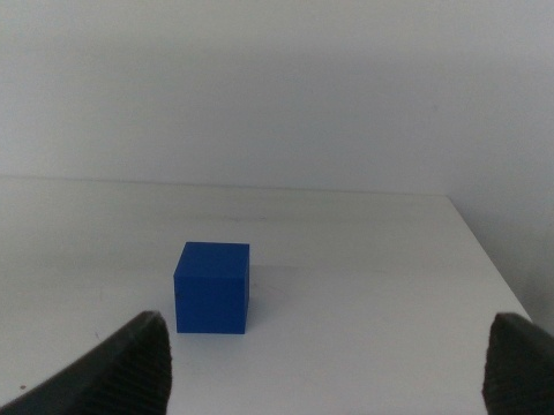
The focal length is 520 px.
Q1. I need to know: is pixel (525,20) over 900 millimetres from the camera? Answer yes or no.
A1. no

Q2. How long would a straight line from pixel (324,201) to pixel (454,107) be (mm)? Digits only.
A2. 190

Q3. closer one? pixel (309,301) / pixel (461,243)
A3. pixel (309,301)

